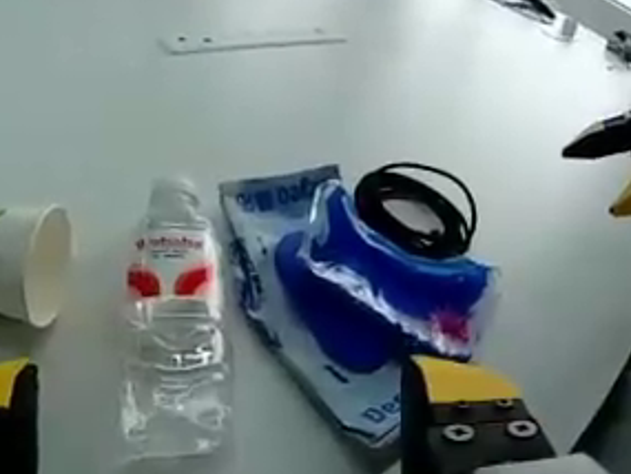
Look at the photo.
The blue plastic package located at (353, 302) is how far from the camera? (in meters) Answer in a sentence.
The depth is 0.276 metres.
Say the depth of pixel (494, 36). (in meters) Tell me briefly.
Around 0.945 metres.
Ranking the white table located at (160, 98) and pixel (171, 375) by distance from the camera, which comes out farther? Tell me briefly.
The white table located at (160, 98).
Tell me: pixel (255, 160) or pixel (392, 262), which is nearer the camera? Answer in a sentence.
The closer one is pixel (392, 262).
